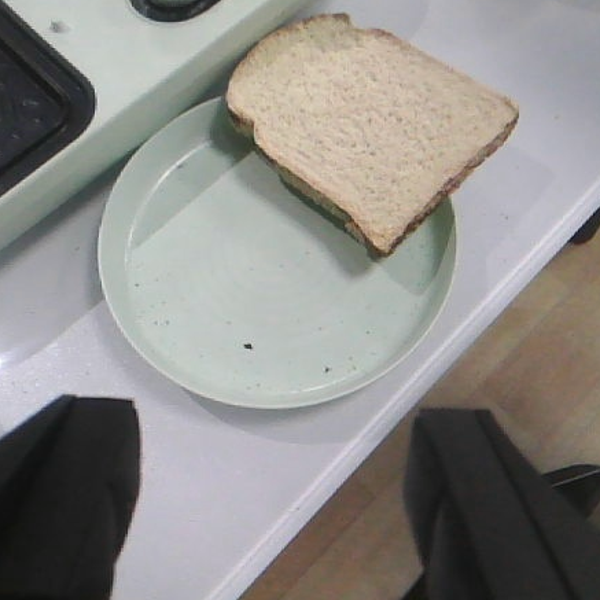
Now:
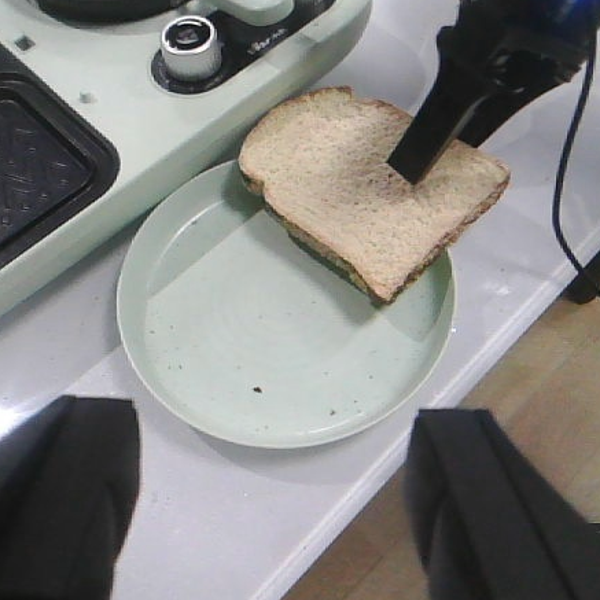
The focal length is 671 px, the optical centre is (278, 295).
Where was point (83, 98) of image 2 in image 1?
[54, 26]
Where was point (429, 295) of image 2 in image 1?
[429, 246]
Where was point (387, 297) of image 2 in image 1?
[386, 248]
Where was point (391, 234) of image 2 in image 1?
[391, 179]
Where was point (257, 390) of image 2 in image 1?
[248, 347]
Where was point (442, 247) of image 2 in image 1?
[445, 194]
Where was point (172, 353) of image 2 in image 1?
[158, 307]
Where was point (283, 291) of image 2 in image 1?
[275, 241]
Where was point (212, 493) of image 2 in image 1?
[202, 453]
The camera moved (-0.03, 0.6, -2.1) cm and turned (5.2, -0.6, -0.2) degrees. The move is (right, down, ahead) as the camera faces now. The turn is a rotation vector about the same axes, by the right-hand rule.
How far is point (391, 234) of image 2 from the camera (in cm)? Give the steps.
Match in image 1: (391, 179)
Lens distortion: small
Without the rotation = (391, 179) rotated by (-5.2, 0.6, 0.2) degrees = (397, 241)
Disparity in y = 241 - 234 = 7 px, too small to triangulate
Estimated depth ≈ 36.3 cm
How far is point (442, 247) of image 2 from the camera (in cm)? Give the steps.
Match in image 1: (445, 194)
Lens distortion: small
Without the rotation = (445, 194) rotated by (-5.2, 0.6, 0.2) degrees = (451, 256)
Disparity in x = 451 - 442 = 9 px, too small to triangulate
Estimated depth ≈ 36.0 cm
